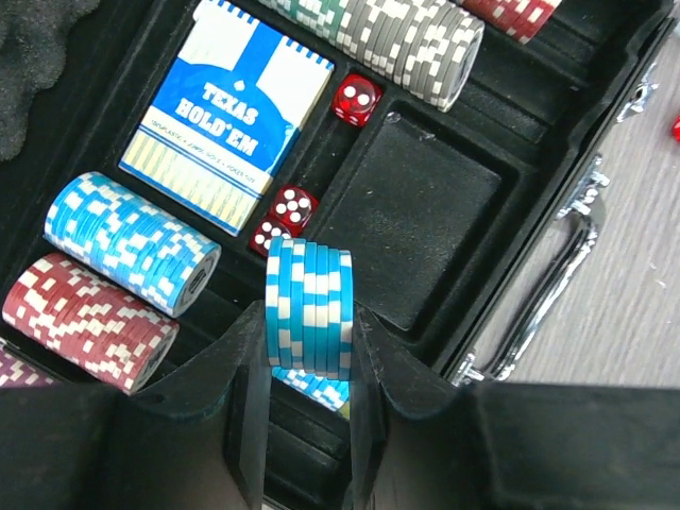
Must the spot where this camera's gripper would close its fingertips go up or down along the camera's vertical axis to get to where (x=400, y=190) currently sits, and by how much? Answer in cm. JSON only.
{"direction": "up", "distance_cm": 5.1}

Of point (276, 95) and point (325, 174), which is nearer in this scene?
point (276, 95)

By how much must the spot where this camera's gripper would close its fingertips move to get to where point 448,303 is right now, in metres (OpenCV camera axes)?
(0.062, 0.004, 0.070)

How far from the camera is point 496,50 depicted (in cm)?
21.8

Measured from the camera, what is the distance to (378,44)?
0.636ft

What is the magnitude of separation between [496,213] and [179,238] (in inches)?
5.76

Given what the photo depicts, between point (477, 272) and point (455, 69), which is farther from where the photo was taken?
point (477, 272)

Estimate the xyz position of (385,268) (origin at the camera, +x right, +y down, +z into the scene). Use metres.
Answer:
(0.023, 0.007, 0.235)

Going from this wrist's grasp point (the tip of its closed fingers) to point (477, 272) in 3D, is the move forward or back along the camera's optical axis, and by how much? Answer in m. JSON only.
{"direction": "forward", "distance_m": 0.066}

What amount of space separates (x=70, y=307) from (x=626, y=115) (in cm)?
26.0

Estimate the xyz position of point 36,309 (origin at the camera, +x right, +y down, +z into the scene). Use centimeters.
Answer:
(-13.3, 2.4, 19.3)

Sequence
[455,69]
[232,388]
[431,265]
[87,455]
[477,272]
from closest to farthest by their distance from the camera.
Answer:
[87,455], [232,388], [455,69], [477,272], [431,265]

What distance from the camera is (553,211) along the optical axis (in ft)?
0.672

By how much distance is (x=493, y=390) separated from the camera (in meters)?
0.035

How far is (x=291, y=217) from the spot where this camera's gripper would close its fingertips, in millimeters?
73

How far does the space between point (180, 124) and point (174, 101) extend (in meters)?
0.011

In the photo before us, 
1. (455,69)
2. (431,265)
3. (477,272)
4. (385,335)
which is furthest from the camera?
(431,265)

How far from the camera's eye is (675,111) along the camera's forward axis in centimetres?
23.9

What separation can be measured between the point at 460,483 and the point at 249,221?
7.28 inches

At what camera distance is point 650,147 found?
0.789ft

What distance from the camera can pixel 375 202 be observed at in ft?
0.763

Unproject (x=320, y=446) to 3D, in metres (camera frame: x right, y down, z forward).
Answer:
(-0.011, 0.100, 0.239)

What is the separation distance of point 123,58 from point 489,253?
0.599 ft

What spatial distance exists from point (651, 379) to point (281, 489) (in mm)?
201

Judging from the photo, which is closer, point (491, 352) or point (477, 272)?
point (477, 272)

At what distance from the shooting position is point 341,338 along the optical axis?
0.124 meters

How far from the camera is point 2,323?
0.669ft
